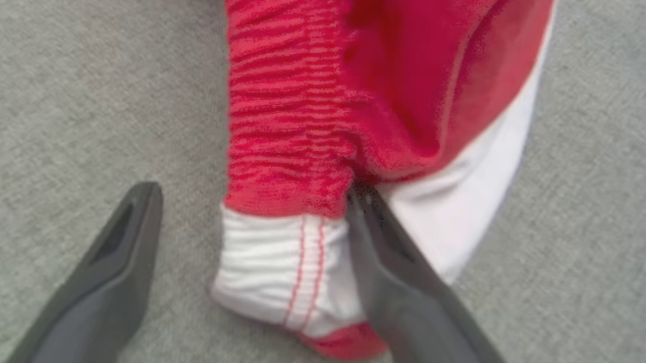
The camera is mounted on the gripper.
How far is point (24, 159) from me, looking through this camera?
approx. 11 cm
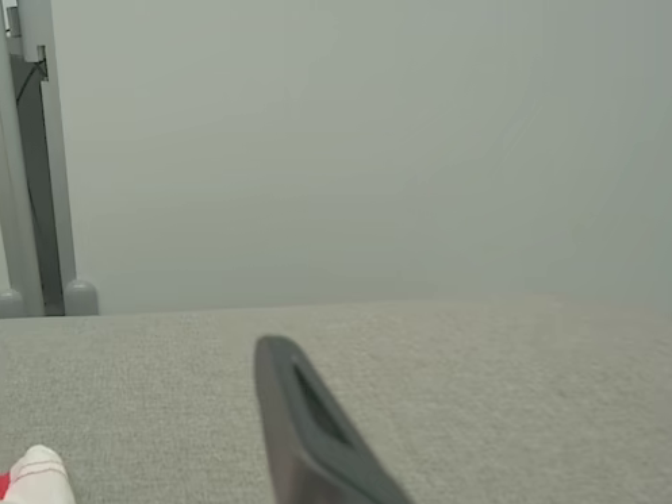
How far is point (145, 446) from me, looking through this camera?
approx. 28 cm
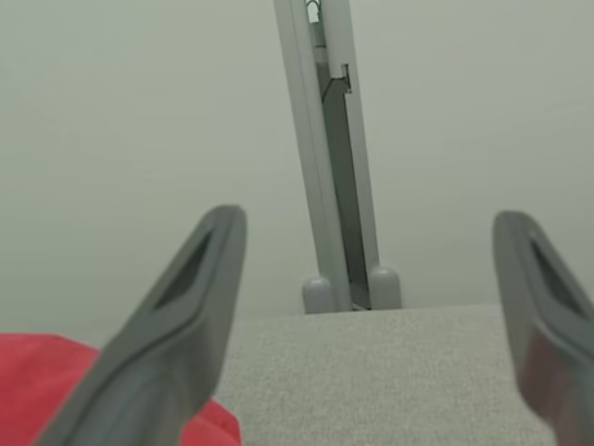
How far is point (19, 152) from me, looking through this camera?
approx. 80 cm
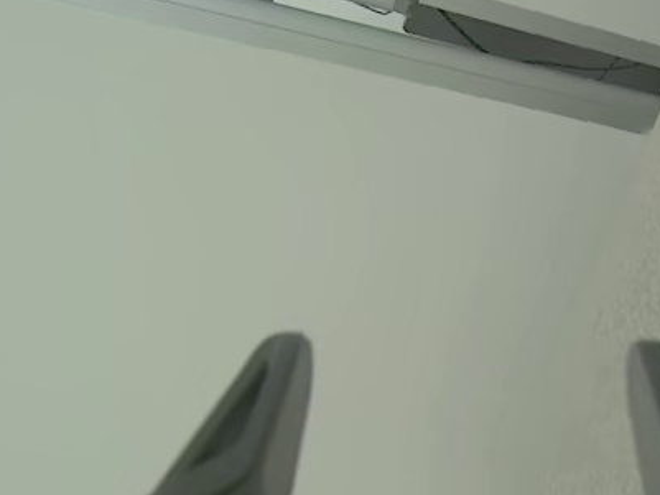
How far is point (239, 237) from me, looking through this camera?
approx. 79 cm
